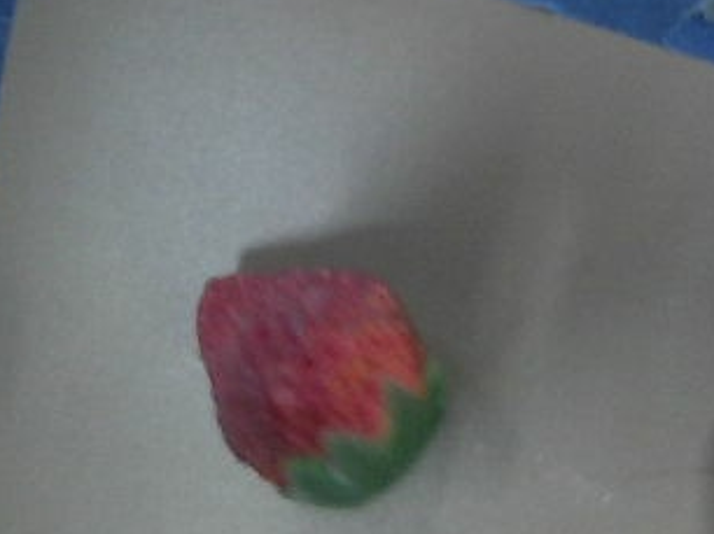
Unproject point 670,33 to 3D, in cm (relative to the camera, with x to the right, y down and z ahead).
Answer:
(4.2, -3.1, 14.5)

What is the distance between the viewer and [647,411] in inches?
6.41

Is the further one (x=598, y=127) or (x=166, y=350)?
(x=166, y=350)

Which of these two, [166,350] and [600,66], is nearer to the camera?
[600,66]

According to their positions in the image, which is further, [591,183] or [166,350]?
[166,350]

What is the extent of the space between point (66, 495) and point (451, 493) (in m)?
0.066

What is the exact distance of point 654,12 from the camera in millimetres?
145

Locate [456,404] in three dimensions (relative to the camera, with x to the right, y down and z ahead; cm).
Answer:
(1.5, 2.1, 16.8)

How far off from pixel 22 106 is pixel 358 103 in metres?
0.052

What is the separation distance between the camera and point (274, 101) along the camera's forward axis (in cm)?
15.7

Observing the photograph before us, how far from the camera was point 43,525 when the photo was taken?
0.189 metres

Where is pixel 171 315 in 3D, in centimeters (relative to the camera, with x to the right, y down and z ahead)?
(-2.9, 0.8, 17.1)

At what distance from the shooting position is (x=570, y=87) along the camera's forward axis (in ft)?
0.491

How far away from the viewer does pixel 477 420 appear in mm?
168

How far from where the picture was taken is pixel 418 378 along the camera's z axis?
0.155 metres

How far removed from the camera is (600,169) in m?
0.153

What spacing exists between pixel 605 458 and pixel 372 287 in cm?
4.5

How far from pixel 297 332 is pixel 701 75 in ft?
0.213

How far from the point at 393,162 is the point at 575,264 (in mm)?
30

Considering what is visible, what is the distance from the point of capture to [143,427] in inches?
7.05

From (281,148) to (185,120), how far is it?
0.015 metres
